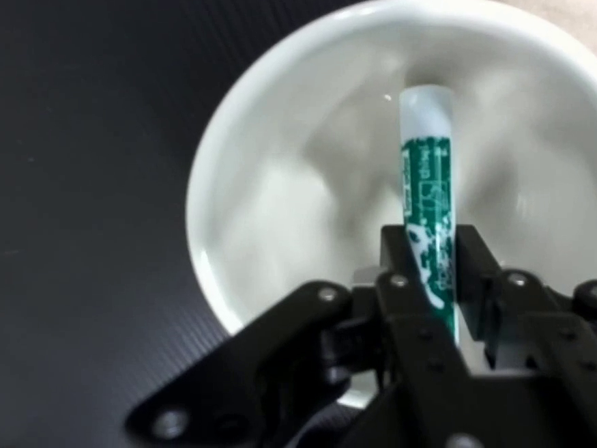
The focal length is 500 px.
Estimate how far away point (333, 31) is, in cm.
12.0
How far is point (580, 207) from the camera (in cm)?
15.9
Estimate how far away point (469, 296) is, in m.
0.140
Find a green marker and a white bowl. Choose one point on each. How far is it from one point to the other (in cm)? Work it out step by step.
Green marker: pixel (428, 181), depth: about 15.7 cm
White bowl: pixel (278, 215), depth: about 17.4 cm
Offset in the image plane: about 5.0 cm
Depth offset = 17.4 - 15.7 = 1.7 cm
Straight-line distance = sqrt(offset in the image plane^2 + depth offset^2) = sqrt(5.0^2 + 1.7^2) = 5.3 cm
